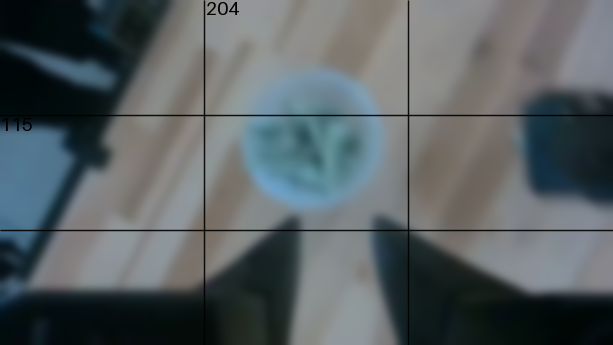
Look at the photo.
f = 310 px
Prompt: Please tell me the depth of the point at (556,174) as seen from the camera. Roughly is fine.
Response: approx. 15 cm

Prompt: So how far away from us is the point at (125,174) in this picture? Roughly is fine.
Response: approx. 35 cm

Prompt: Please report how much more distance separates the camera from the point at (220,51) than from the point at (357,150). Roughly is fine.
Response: approx. 9 cm

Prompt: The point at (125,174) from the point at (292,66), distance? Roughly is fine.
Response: approx. 22 cm

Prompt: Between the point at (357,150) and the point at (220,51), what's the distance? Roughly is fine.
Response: approx. 20 cm

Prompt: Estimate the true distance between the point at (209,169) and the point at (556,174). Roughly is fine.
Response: approx. 29 cm

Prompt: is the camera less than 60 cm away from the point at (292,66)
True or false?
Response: true

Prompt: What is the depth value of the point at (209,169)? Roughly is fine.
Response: approx. 34 cm

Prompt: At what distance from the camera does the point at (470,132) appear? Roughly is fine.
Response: approx. 30 cm

